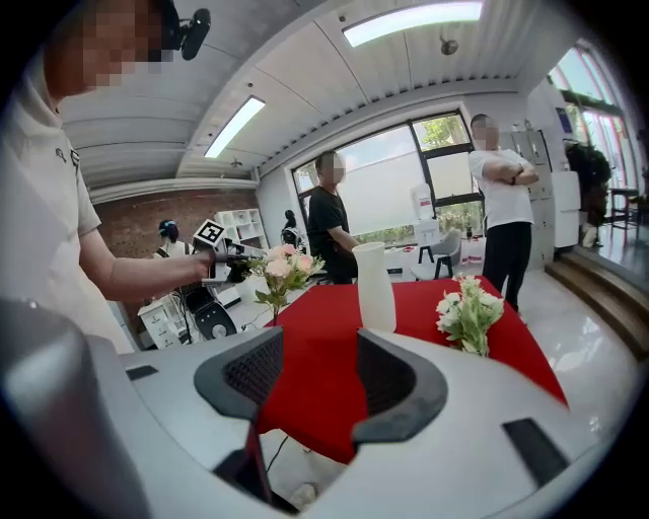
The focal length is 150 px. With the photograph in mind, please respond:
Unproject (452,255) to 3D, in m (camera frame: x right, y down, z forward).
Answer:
(1.135, 0.005, 1.094)

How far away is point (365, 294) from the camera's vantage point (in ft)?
1.166

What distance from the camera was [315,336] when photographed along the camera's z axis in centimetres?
44.7

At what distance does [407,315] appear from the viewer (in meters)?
0.416

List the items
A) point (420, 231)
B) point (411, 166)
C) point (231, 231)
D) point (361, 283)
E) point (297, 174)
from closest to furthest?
point (361, 283), point (420, 231), point (411, 166), point (231, 231), point (297, 174)

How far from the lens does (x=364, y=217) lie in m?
2.979

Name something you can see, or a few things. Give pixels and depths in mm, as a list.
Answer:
- vase (372,286): 339 mm

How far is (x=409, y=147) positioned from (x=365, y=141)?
2.686 feet

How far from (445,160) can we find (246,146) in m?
3.510

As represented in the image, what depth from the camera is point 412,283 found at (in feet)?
1.939

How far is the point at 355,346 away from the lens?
365mm

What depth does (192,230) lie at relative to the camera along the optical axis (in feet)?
8.038

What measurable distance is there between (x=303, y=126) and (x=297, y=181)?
133.3 cm

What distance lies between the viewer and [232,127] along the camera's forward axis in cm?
134.2

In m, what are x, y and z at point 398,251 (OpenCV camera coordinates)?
(1.306, -0.060, 2.470)

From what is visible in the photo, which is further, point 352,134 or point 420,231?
point 352,134

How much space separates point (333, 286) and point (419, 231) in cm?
178.0
